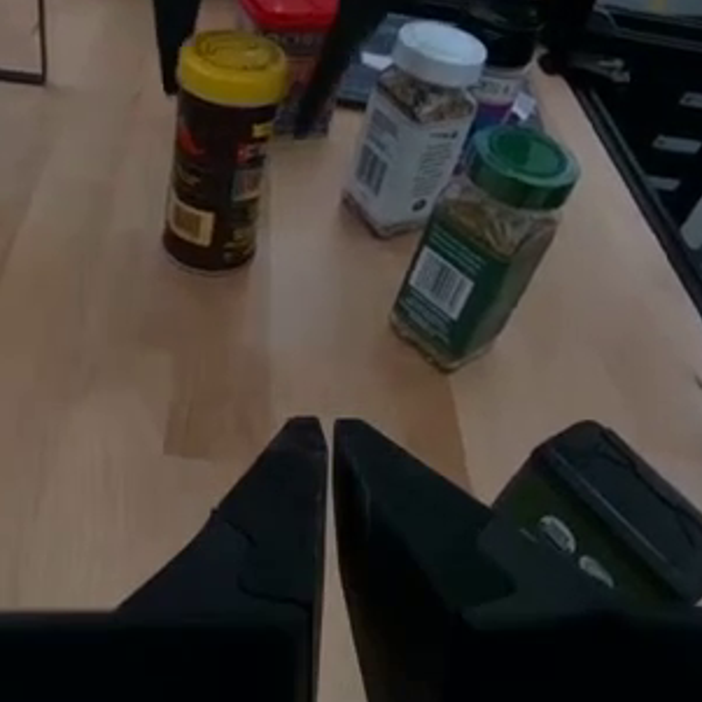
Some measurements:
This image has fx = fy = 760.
Input: What would a ruler say the yellow-lidded jar at <234, 64> is, lengthwise? (in cm)
Output: Approximately 11.4 centimeters
Input: Need depth of the green-lidded jar at <497, 213> from the camera. (in cm)
Output: Approximately 30.4 centimeters
Input: Not the length, the width: how wide is the yellow-lidded jar at <234, 64>? (in cm)
Output: Approximately 4.1 centimeters
Input: Estimate the distance from the camera to the yellow-lidded jar at <234, 64>. (in cm)
Output: Approximately 31.5 centimeters
